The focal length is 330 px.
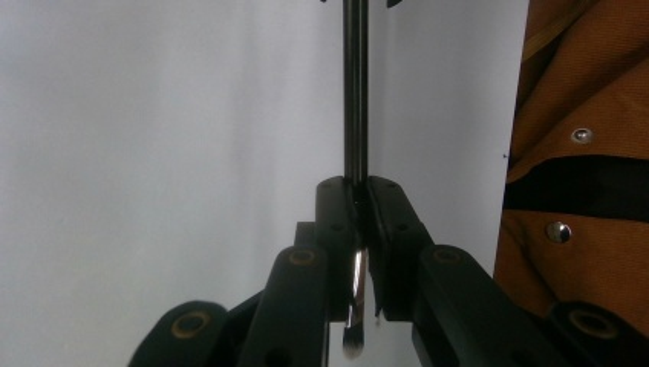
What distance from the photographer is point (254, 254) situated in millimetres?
167

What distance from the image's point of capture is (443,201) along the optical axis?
0.574 feet

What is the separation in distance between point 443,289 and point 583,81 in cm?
22.5

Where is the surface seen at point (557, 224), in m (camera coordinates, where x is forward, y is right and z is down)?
(0.205, 0.145, 0.025)

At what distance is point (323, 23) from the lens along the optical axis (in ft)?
0.58

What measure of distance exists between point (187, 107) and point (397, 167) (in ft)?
0.37

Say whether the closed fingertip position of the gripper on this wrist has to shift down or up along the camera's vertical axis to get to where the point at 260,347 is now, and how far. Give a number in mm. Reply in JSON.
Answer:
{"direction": "down", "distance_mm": 17}

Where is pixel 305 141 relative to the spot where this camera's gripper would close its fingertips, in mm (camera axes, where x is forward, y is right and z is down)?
(59, -20, -30)

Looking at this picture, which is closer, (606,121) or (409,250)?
(409,250)

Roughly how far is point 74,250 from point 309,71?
0.486 ft

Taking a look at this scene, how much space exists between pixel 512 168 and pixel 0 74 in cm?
29.5

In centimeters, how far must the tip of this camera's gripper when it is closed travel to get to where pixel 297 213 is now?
6.2

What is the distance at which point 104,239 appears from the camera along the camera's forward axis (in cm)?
16.3

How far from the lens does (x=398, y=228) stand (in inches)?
3.17

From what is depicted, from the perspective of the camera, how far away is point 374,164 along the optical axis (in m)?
0.17

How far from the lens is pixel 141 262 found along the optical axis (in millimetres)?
164

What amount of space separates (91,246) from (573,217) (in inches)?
10.57

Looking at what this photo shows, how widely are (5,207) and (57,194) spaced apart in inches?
0.96

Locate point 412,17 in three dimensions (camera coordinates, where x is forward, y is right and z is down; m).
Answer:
(0.180, 0.048, -0.091)

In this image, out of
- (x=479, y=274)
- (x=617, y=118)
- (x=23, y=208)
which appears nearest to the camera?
(x=479, y=274)

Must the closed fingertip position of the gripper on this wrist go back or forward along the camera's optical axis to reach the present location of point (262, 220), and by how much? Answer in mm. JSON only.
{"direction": "forward", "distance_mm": 55}

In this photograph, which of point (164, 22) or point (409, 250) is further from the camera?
point (164, 22)

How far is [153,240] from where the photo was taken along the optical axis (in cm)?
16.5

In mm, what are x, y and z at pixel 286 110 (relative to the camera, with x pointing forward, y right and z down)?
(173, -20, -38)

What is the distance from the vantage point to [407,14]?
18.0 centimetres

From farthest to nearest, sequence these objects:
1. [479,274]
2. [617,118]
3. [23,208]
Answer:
[617,118] > [23,208] > [479,274]

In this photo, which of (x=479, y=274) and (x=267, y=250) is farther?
(x=267, y=250)
